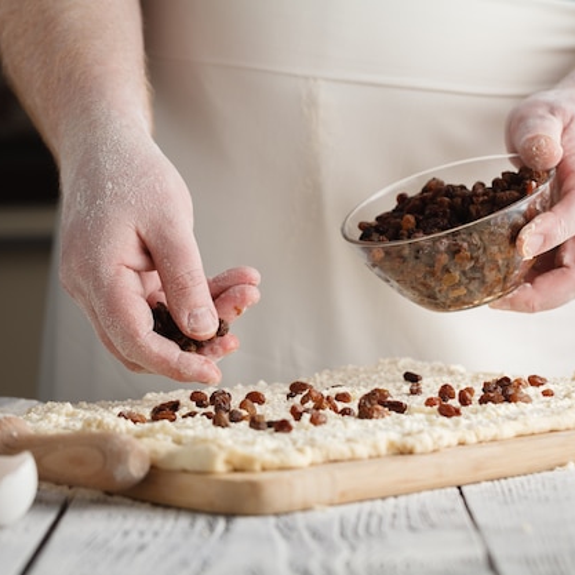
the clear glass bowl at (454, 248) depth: 114.4 centimetres
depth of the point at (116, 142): 113.9 centimetres
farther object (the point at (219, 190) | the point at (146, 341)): The point at (219, 190)
